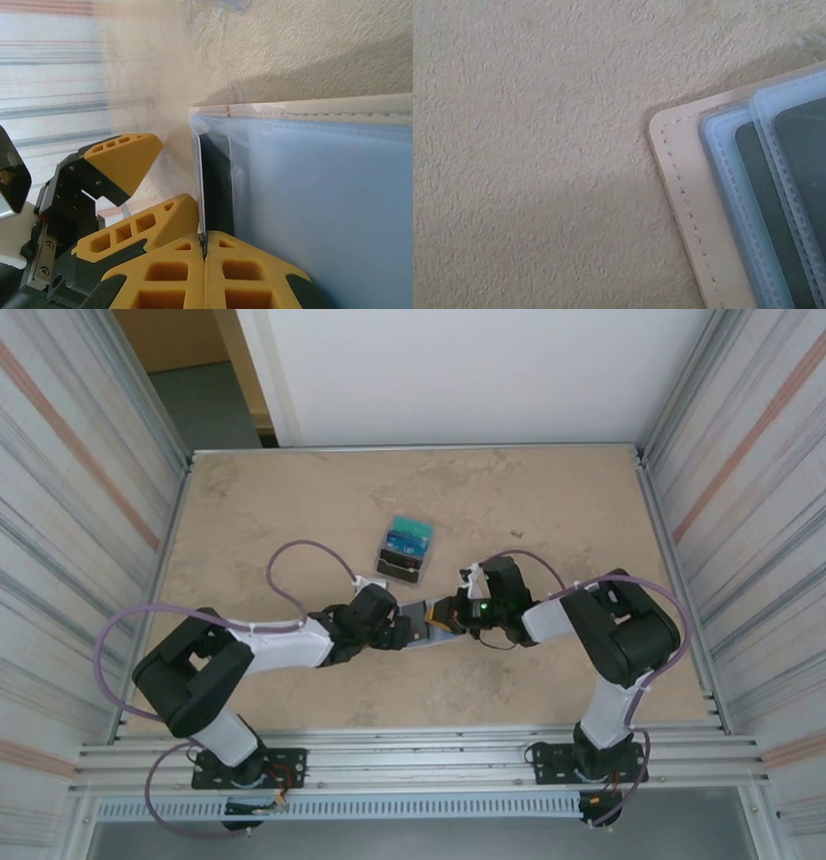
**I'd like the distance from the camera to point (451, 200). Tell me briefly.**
Maybe 10.2 centimeters.

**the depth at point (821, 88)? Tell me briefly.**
It's about 11.4 centimeters away.

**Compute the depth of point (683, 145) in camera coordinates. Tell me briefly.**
The depth is 11.2 centimeters.

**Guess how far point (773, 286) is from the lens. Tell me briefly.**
Depth: 10.4 centimeters.

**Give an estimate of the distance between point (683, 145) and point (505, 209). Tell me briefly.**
Somewhere around 4.4 centimeters.

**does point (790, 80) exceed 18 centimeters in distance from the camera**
no

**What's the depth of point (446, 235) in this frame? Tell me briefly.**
Maybe 10.0 centimeters.

